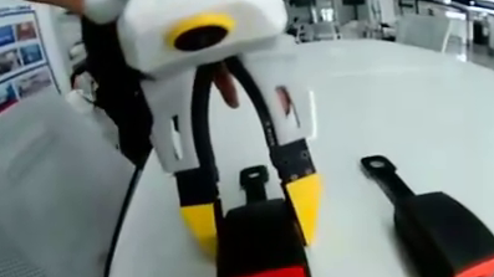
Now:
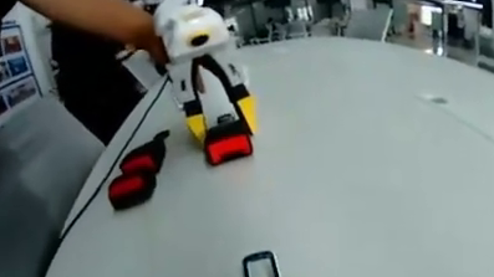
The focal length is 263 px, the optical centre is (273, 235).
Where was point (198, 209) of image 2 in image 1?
out of view
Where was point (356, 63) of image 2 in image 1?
[458, 86]
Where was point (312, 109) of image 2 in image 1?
[491, 173]
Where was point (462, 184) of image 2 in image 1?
out of view
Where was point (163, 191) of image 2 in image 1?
out of view
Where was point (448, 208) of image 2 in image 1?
out of view
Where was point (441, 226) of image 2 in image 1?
out of view
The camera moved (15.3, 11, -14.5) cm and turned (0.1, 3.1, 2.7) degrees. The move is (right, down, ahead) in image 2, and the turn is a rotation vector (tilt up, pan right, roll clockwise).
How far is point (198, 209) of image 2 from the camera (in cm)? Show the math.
In image 1: out of view, so can't triangulate
Estimated depth ≈ 22.9 cm
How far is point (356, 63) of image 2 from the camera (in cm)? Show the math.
In image 1: (458, 86)
Lens distortion: too large to triangulate
Estimated depth ≈ 58.0 cm
